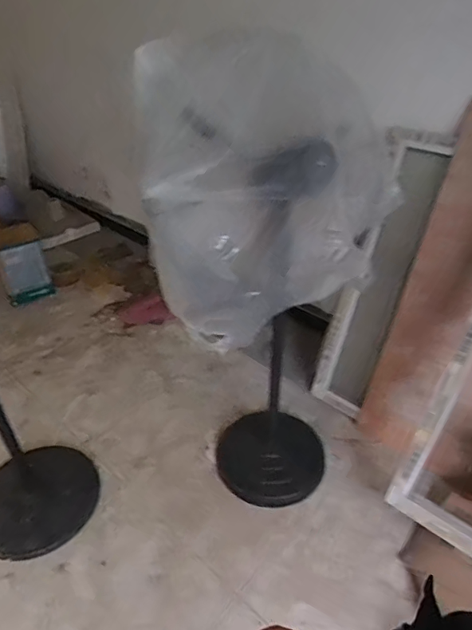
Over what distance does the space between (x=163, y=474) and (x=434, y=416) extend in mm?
874

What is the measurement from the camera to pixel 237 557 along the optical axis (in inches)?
54.18

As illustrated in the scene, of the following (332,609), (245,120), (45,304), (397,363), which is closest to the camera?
(332,609)

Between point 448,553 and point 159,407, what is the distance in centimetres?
104.3

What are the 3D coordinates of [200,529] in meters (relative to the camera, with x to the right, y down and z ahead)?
(-0.107, 0.650, 1.432)

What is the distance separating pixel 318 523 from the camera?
145.1cm

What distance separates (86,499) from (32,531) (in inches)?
6.83

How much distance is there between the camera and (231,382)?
1892 millimetres

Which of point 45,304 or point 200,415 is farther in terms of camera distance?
point 45,304

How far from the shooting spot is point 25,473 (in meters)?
1.508

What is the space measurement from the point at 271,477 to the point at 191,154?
3.427ft

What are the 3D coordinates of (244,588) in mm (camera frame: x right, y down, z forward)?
(23, 751, 1300)

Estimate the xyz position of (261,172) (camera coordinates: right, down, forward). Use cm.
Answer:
(6.4, -36.3, 120.6)

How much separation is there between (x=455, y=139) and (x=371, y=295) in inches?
20.98

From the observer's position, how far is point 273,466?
62.41 inches

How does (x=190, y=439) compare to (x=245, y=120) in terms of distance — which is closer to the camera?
(x=245, y=120)

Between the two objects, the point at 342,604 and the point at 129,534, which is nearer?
the point at 342,604

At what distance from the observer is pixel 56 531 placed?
142.4cm

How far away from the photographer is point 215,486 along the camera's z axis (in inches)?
59.79

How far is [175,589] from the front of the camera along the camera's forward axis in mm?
1313

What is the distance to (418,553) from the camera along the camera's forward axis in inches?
52.13

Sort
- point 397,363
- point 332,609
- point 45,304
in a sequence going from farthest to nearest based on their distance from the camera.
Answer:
point 45,304, point 397,363, point 332,609

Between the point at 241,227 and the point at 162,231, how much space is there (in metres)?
0.197
